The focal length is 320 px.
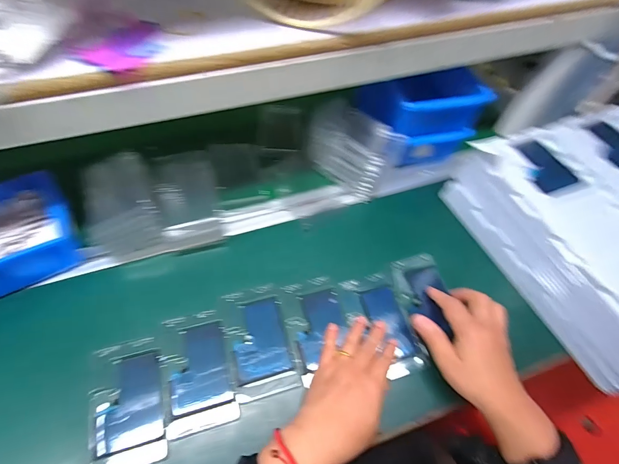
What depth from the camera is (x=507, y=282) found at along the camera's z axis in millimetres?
468

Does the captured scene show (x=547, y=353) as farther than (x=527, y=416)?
Yes

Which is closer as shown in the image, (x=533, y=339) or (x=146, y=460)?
(x=146, y=460)

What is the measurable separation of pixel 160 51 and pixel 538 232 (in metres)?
0.462

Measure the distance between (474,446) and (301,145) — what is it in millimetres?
456

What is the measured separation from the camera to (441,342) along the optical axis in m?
0.355

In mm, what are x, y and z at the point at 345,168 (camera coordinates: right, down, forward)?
(53, -96, 499)

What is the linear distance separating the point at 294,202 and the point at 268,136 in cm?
14.2

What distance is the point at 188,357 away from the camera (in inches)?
13.95

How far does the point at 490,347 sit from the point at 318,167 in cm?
33.5

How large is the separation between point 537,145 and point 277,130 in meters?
0.392

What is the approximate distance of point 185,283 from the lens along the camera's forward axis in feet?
1.543

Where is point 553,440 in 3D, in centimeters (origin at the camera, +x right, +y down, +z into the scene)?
(22.5, 19.4, 30.3)

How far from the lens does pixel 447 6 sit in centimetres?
37.3

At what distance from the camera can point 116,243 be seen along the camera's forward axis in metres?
0.393

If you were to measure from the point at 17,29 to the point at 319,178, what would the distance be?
0.370 meters

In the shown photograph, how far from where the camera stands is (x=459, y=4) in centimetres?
37.2

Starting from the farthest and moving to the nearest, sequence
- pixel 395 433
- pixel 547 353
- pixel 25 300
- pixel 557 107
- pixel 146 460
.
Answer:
1. pixel 557 107
2. pixel 547 353
3. pixel 25 300
4. pixel 395 433
5. pixel 146 460

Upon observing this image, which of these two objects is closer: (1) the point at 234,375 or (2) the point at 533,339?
(1) the point at 234,375

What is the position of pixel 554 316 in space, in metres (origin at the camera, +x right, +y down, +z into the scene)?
(0.302, 0.105, 0.411)

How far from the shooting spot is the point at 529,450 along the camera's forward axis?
297 millimetres

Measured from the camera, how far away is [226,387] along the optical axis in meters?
0.341

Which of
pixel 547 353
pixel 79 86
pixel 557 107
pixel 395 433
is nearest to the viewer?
pixel 79 86
